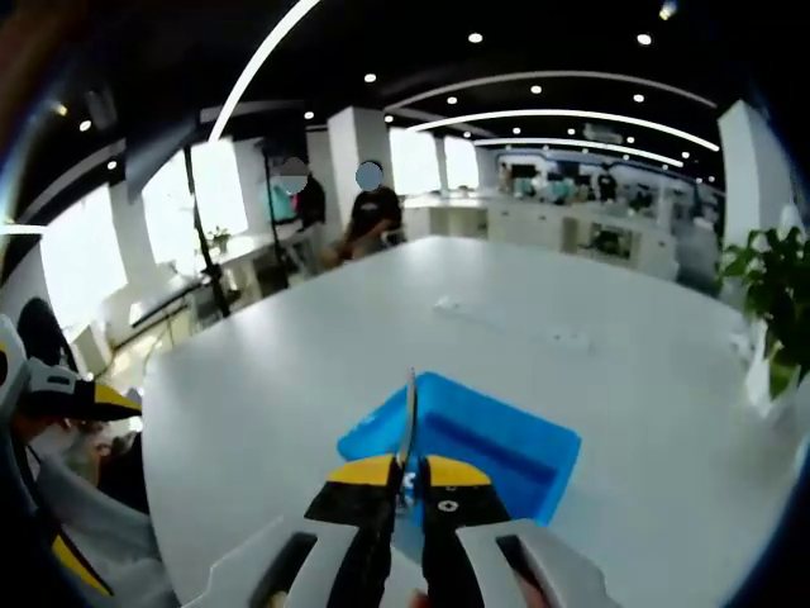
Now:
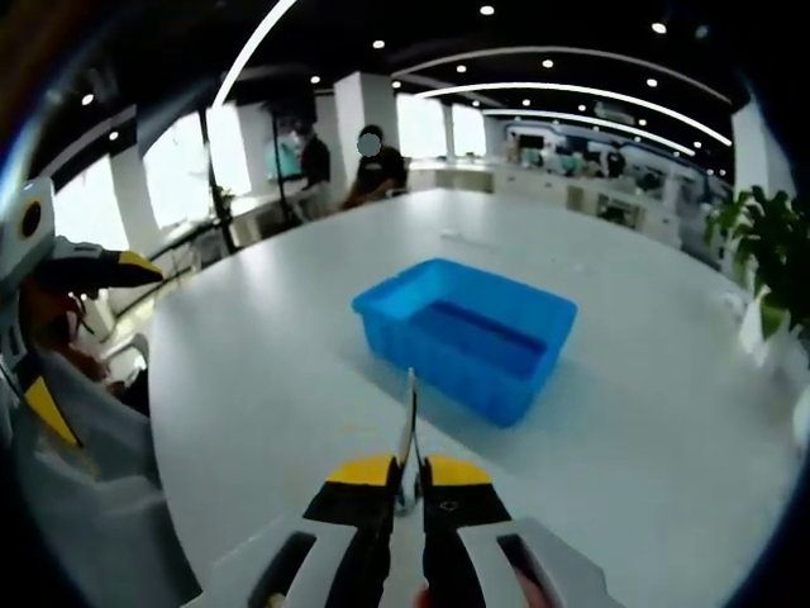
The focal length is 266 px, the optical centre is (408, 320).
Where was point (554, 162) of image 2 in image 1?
[547, 190]
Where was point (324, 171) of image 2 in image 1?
[319, 211]
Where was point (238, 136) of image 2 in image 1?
[234, 171]
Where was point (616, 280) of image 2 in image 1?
[625, 352]
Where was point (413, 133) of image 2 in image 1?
[406, 168]
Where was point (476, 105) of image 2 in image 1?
[467, 136]
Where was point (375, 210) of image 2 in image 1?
[371, 265]
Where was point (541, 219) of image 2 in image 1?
[542, 273]
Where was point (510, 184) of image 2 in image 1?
[504, 219]
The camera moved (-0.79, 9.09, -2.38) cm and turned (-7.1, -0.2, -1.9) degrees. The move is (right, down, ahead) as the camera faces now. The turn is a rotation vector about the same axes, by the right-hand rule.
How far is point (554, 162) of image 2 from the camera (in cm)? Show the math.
In image 1: (547, 190)
Lens distortion: too large to triangulate
Depth by eye ≈ 376.1 cm
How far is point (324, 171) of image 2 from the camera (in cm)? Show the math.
In image 1: (319, 211)
Lens distortion: too large to triangulate
Depth by eye ≈ 202.0 cm
